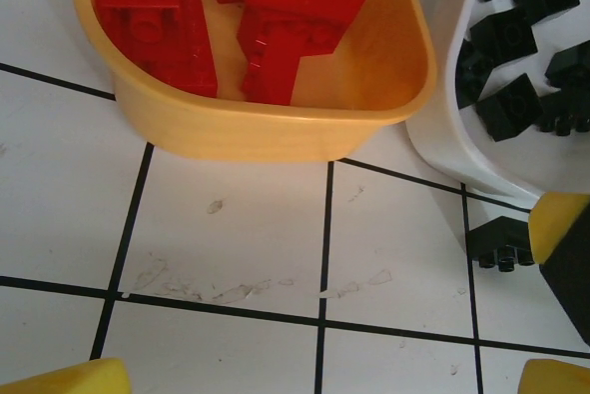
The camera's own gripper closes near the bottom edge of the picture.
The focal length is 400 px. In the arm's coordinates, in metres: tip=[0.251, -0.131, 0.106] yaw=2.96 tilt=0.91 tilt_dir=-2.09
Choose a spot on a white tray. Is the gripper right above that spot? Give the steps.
White tray: pixel (531, 164)
Going straight down, the gripper lands at: (235, 385)
Gap right in the picture ≈ 0.215 m
Gap up in the picture ≈ 0.162 m
Picture right, in the arm's axes = (cos(yaw), sin(yaw)) = (cos(2.96), sin(2.96)) = (-0.984, 0.181)
Picture up, in the arm's axes = (-sin(yaw), cos(yaw)) = (-0.181, -0.984)
Move = gap right × picture right + gap up × picture up = 0.215 × (-0.984, 0.181) + 0.162 × (-0.181, -0.984) = (-0.241, -0.120) m
Target = tip + move = (0.251, -0.131) + (-0.241, -0.120) = (0.010, -0.251) m
Length of the move = √((-0.241)² + (-0.120)²) = 0.269 m
Lined up (within 0.02 m)? 0.269 ≥ 0.02, so no
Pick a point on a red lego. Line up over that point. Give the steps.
Red lego: pixel (158, 29)
Going straight down, the gripper lands at: (235, 385)
Gap right in the picture ≈ -0.056 m
Gap up in the picture ≈ 0.143 m
Picture right, in the arm's axes = (cos(yaw), sin(yaw)) = (cos(2.96), sin(2.96)) = (-0.984, 0.181)
Picture up, in the arm's axes = (-sin(yaw), cos(yaw)) = (-0.181, -0.984)
Move = gap right × picture right + gap up × picture up = -0.056 × (-0.984, 0.181) + 0.143 × (-0.181, -0.984) = (0.029, -0.151) m
Target = tip + move = (0.251, -0.131) + (0.029, -0.151) = (0.280, -0.282) m
Length of the move = √(0.029² + (-0.151)²) = 0.154 m
Lined up already (within 0.02 m)? 0.154 ≥ 0.02, so no
